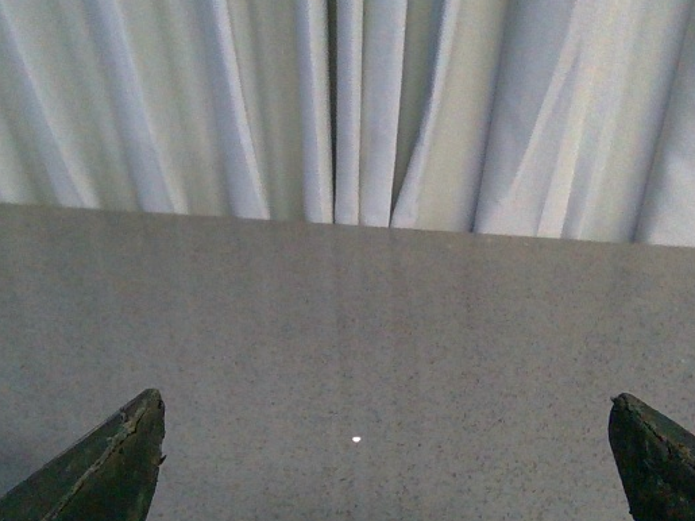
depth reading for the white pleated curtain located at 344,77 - 586 millimetres.
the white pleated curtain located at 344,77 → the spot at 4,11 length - 406 millimetres.
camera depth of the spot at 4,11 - 627 millimetres.
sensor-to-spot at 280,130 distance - 666 millimetres.
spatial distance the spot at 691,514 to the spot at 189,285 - 545 millimetres.
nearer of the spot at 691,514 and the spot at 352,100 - The spot at 691,514.
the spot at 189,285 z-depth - 575 millimetres.
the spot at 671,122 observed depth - 553 millimetres.
